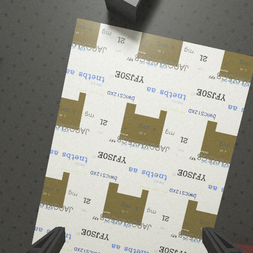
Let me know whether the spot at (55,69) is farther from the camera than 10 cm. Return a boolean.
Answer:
true
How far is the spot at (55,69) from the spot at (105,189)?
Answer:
approx. 15.2 cm
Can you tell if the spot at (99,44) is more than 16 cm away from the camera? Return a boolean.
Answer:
true
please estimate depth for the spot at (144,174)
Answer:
approx. 24.3 cm
